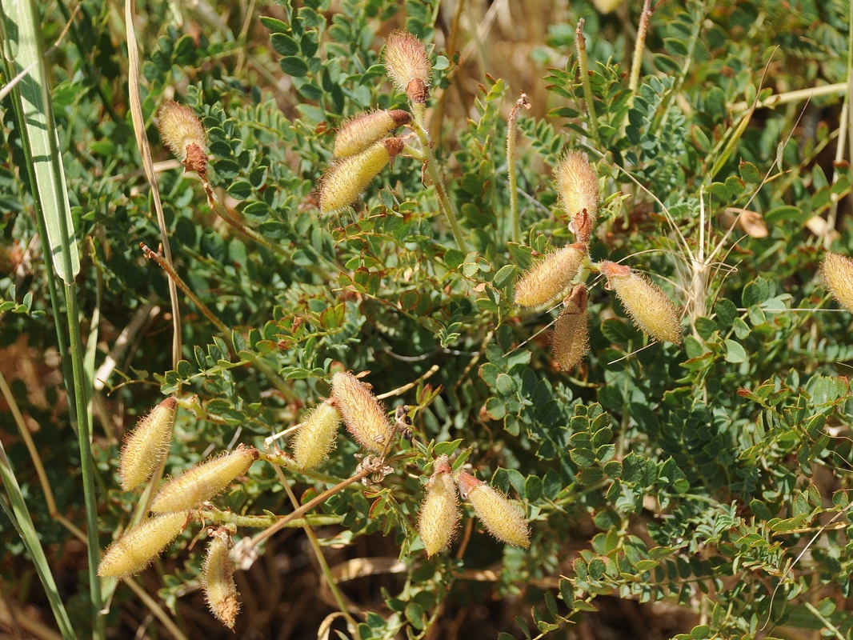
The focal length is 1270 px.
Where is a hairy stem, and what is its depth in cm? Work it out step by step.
Location: (512, 166)
Edge pixels: (514, 241), (522, 92)
Apparent size = √((522 - 514)² + (241 - 92)²) = 149 px
Physical size ≈ 3.1 cm
Depth = focal length × physical size / apparent size = 1270 × 3.1 / 149 = 26.4 cm
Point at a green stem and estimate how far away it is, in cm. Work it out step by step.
Location: (219, 324)
Edge pixels: (141, 242), (293, 399)
Apparent size = √((293 - 141)² + (399 - 242)²) = 219 px
Physical size ≈ 4.9 cm
Depth = focal length × physical size / apparent size = 1270 × 4.9 / 219 = 28.4 cm
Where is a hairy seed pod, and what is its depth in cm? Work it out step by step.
Location: (203, 482)
Edge pixels: (151, 510), (257, 450)
Apparent size = √((257 - 151)² + (510 - 450)²) = 122 px
Physical size ≈ 2.4 cm
Depth = focal length × physical size / apparent size = 1270 × 2.4 / 122 = 25.0 cm
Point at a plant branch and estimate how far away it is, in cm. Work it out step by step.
Location: (435, 174)
Edge pixels: (413, 102), (464, 253)
Apparent size = √((464 - 413)² + (253 - 102)²) = 159 px
Physical size ≈ 3.3 cm
Depth = focal length × physical size / apparent size = 1270 × 3.3 / 159 = 26.4 cm
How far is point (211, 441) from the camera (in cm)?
30.8
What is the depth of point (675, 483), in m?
0.272
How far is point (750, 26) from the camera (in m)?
0.359
